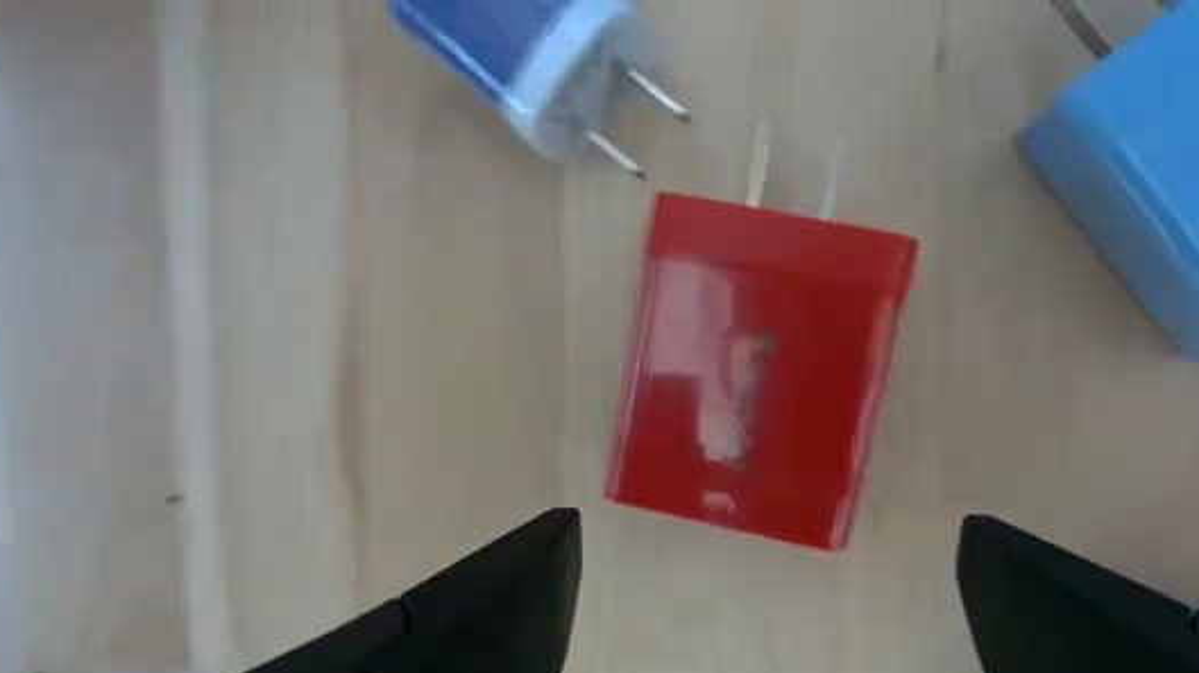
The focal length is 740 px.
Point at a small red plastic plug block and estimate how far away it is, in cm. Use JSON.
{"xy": [774, 286], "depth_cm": 11.9}
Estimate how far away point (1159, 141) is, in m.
0.110
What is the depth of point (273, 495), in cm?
16.8
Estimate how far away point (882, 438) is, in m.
0.148
